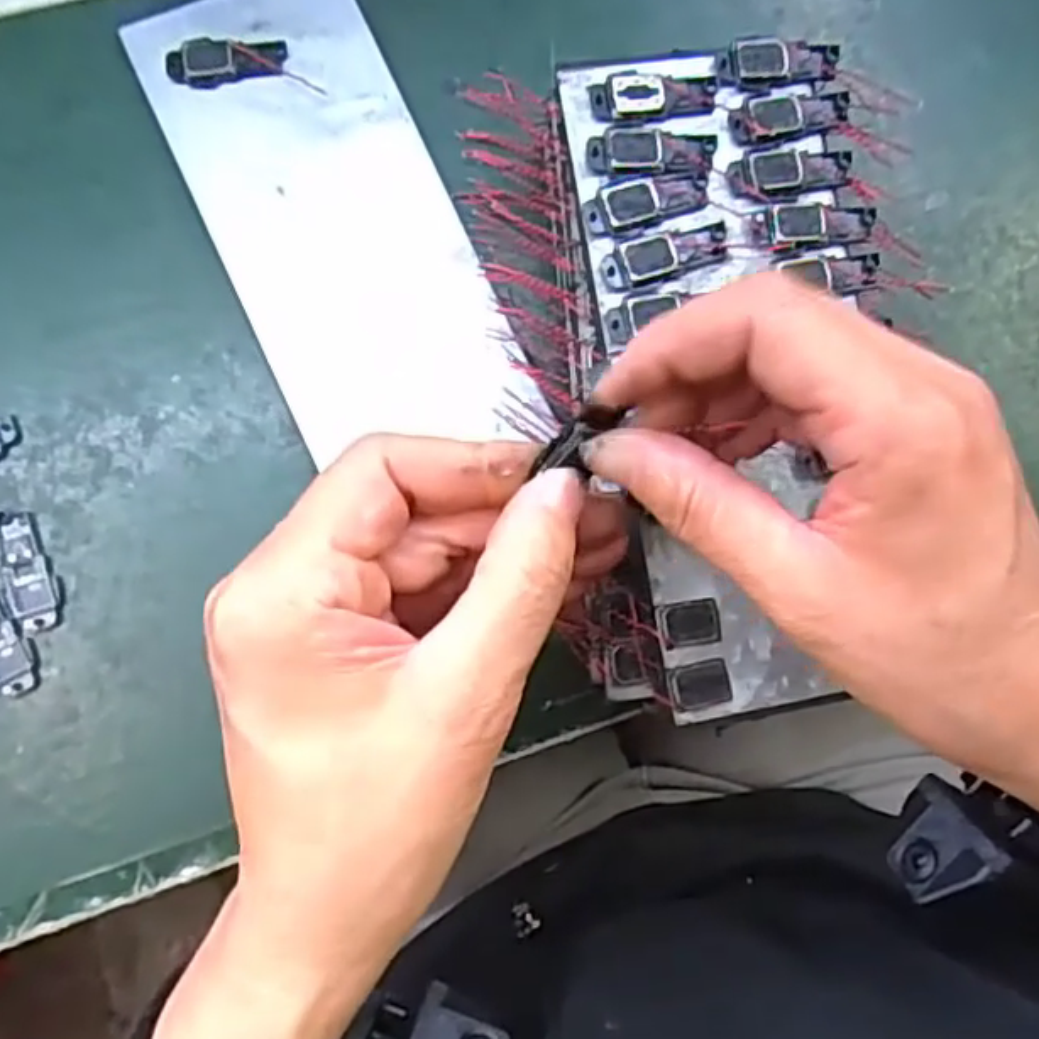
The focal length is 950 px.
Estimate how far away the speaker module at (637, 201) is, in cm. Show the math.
Edges: (584, 215), (706, 187)
Physical span ~ 3.8 cm
Apparent span = sqrt((706 - 584)**2 + (215 - 187)**2) = 125 px
Distance = focal length * physical span / apparent span = 950 * 3.8 / 125 = 28.9 cm
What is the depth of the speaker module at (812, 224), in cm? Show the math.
Edges: (749, 230), (877, 219)
Physical span ~ 4.0 cm
Apparent span = sqrt((877 - 749)**2 + (230 - 219)**2) = 128 px
Distance = focal length * physical span / apparent span = 950 * 4.0 / 128 = 29.7 cm
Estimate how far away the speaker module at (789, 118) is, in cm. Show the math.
Edges: (727, 123), (850, 109)
Physical span ~ 3.9 cm
Apparent span = sqrt((850 - 727)**2 + (123 - 109)**2) = 124 px
Distance = focal length * physical span / apparent span = 950 * 3.9 / 124 = 29.9 cm
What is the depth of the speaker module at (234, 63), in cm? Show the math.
Edges: (164, 60), (286, 60)
Physical span ~ 4.2 cm
Apparent span = 286 - 164 = 122 px
Distance = focal length * physical span / apparent span = 950 * 4.2 / 122 = 32.7 cm
